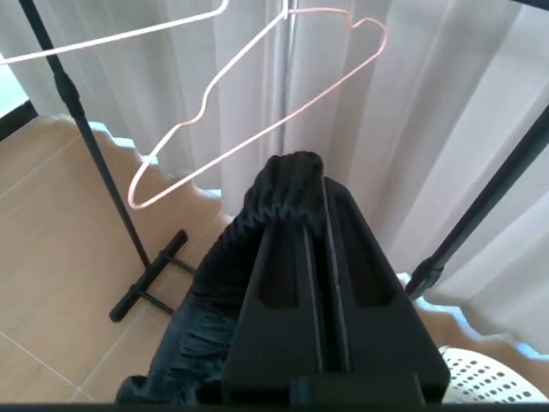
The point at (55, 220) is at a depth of 153 centimetres.
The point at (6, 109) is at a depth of 170 centimetres.
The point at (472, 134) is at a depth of 80 centimetres.
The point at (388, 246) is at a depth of 120 centimetres.
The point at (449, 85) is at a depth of 76 centimetres.
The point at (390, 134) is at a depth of 95 centimetres.
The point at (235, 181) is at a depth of 136 centimetres.
